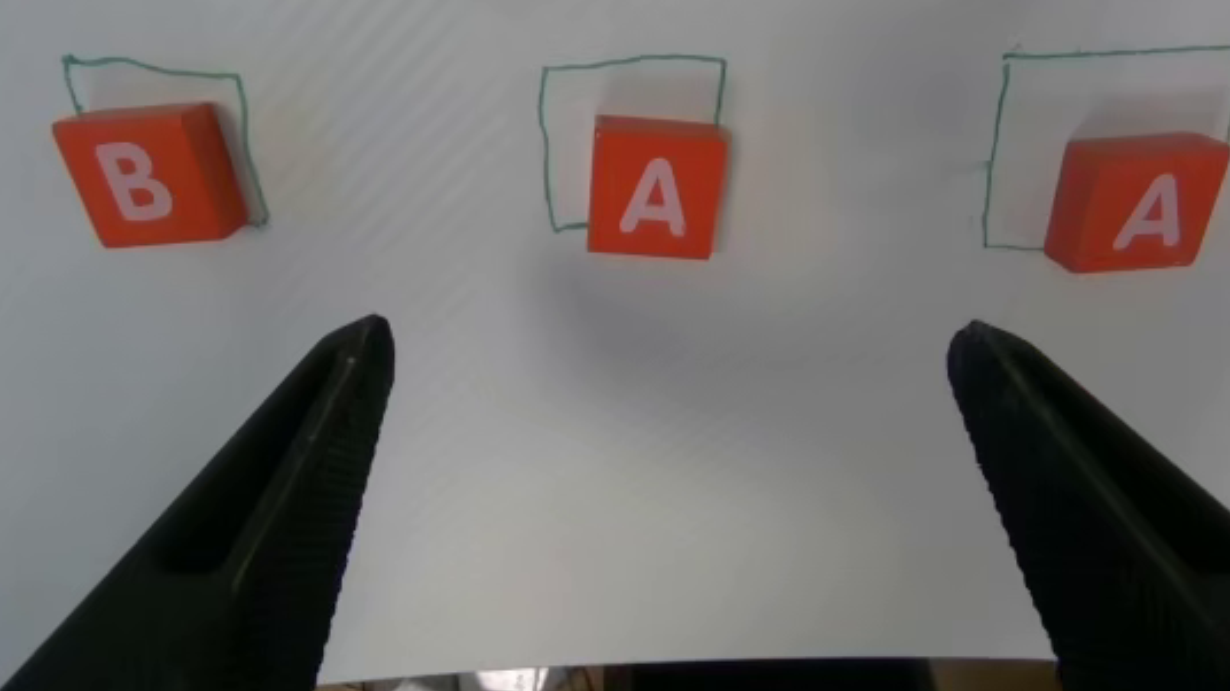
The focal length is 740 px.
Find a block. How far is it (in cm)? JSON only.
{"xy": [145, 154], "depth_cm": 16.3}
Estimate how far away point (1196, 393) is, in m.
0.213
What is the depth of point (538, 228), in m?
0.187
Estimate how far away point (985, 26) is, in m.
0.164
